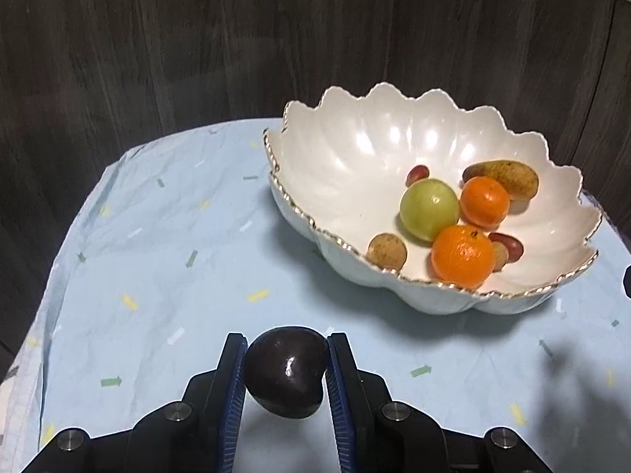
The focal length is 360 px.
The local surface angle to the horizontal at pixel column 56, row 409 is 0°.
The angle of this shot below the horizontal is 43°.
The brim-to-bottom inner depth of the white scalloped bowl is 6.4 centimeters.
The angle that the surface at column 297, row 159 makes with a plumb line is 32°.
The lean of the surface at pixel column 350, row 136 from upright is 40°.
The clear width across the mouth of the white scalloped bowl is 27.5 centimeters.
